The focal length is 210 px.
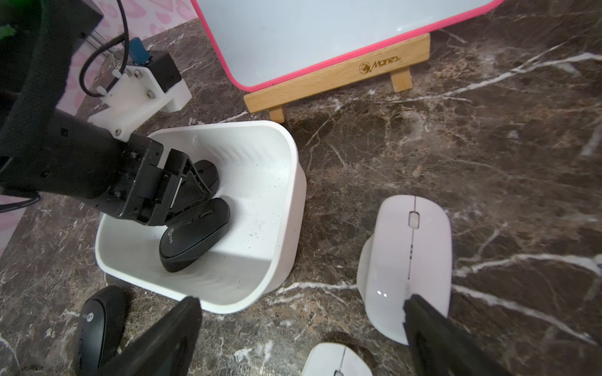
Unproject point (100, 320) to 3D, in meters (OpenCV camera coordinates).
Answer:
(-0.243, 0.151, 0.257)

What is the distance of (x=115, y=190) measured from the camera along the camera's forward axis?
18.2 centimetres

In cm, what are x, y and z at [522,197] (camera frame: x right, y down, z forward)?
(18.4, 0.7, 17.3)

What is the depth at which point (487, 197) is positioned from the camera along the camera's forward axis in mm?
181

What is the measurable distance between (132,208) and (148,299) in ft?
0.532

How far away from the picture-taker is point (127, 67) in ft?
0.649

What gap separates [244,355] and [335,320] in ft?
0.328

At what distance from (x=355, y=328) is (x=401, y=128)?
0.191m

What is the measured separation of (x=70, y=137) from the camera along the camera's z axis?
14.7 centimetres

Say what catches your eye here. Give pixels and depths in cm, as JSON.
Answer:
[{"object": "black mouse", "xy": [194, 237], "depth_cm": 24.1}, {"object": "white mouse", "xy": [409, 253], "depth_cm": 16.2}]

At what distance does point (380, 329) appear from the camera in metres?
0.163

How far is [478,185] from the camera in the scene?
0.611 ft

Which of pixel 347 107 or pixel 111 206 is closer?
pixel 111 206

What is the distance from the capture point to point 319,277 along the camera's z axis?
0.209m

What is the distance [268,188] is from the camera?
0.262 m

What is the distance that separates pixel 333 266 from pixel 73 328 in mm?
397

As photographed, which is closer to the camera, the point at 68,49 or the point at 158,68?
the point at 68,49

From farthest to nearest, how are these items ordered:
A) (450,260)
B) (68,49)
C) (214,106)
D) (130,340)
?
(214,106)
(130,340)
(450,260)
(68,49)
